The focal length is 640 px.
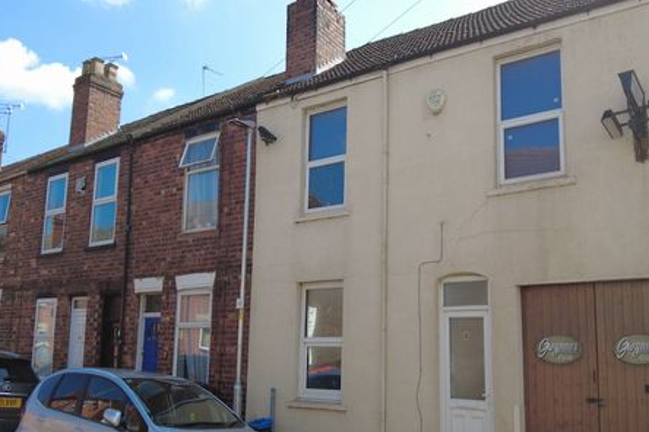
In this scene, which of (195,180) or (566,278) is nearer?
(566,278)

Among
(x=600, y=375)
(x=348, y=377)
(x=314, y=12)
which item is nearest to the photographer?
(x=600, y=375)

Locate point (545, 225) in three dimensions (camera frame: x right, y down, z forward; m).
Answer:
(2.68, 0.11, 7.65)

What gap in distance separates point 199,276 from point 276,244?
1.90 metres

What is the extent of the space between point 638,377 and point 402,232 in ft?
11.5

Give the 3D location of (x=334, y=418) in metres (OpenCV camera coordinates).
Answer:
(0.14, 2.89, 9.08)

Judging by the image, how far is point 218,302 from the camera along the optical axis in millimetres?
11104

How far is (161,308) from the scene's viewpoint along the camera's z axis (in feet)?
40.0

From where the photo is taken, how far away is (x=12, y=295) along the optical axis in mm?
15983

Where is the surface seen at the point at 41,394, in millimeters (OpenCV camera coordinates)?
(-3418, 2172, 7897)

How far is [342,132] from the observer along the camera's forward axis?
10218 millimetres

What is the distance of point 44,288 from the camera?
49.1 feet

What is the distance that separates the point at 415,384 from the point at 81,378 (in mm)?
4123

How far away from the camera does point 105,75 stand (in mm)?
18504

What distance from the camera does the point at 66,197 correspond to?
1513 centimetres

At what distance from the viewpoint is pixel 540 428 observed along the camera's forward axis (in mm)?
7331

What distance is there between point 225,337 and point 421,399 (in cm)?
393

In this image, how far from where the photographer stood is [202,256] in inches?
456

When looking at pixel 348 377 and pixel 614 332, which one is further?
pixel 348 377

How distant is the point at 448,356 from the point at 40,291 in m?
10.6

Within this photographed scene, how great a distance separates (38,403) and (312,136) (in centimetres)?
555

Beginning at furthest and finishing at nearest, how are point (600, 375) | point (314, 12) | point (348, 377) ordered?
1. point (314, 12)
2. point (348, 377)
3. point (600, 375)
